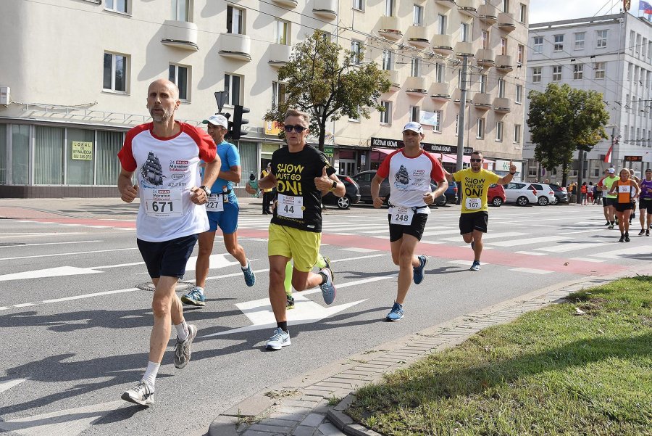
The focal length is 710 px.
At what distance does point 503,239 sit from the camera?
57.5 ft

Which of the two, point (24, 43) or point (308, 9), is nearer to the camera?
point (24, 43)

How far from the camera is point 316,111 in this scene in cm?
2984

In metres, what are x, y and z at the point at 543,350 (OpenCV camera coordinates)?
(1.67, 1.02, 5.45)

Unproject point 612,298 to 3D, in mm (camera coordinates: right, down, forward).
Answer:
(3239, 909, 8008)

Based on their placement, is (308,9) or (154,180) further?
(308,9)

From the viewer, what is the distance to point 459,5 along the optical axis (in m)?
50.8

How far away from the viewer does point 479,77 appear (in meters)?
54.2

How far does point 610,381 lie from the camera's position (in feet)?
14.8

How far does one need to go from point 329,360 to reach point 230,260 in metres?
5.87

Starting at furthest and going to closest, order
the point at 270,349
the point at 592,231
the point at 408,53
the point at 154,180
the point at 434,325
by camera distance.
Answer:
the point at 408,53, the point at 592,231, the point at 434,325, the point at 270,349, the point at 154,180

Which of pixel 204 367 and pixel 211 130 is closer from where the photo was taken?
pixel 204 367

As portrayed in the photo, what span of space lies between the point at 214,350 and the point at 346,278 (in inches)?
174

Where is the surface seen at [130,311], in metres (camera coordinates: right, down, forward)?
(-2.01, 0.96, 7.28)

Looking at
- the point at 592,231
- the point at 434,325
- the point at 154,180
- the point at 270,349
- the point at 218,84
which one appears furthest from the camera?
the point at 218,84

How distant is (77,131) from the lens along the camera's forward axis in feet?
93.6

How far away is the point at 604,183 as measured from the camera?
20234mm

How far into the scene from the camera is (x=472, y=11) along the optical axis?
51781 mm

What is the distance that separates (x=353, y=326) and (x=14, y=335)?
3.16 meters

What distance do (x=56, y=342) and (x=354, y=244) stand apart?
361 inches

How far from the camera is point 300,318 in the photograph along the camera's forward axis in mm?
7512

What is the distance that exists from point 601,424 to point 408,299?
5046 mm

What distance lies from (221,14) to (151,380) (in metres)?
31.0
